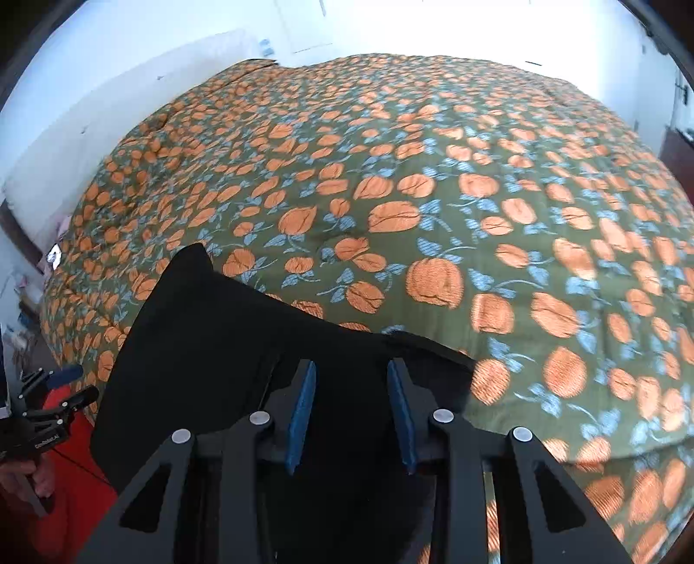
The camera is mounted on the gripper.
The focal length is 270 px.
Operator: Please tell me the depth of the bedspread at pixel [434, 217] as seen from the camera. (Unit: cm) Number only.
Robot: 26
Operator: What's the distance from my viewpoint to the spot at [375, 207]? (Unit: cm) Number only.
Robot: 28
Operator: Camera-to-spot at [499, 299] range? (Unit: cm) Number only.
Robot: 19
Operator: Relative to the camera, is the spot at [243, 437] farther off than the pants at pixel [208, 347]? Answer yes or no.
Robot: No
